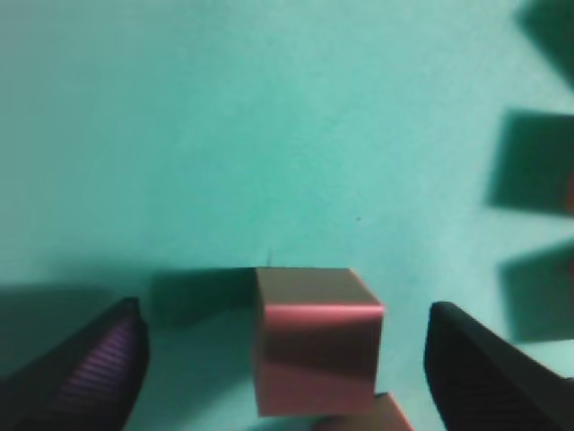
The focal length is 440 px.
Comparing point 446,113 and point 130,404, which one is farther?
point 446,113

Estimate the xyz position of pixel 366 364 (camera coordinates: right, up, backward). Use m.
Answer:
(0.019, -0.041, -0.109)

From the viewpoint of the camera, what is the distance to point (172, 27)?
0.386 feet

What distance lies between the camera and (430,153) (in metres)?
0.13

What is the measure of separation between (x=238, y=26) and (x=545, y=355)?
147 millimetres

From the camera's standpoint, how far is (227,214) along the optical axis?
129 millimetres

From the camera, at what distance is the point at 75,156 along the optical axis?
121 mm

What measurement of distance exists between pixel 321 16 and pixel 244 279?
79 millimetres

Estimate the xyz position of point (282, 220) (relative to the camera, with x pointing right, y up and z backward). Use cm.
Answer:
(-0.2, -0.6, -13.2)

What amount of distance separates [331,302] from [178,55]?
3.01 inches

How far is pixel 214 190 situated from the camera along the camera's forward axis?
0.419ft

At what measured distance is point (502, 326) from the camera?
0.15 metres

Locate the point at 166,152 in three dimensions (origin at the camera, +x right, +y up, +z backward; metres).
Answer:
(-0.034, 0.013, -0.124)

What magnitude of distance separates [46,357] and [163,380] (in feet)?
0.19

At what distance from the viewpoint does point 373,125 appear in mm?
129

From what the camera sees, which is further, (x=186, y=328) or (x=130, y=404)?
(x=186, y=328)

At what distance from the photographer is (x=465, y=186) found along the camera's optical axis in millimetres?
136

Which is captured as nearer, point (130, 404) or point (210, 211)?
point (130, 404)

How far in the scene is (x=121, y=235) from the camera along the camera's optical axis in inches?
5.01

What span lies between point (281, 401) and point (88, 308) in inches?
2.51
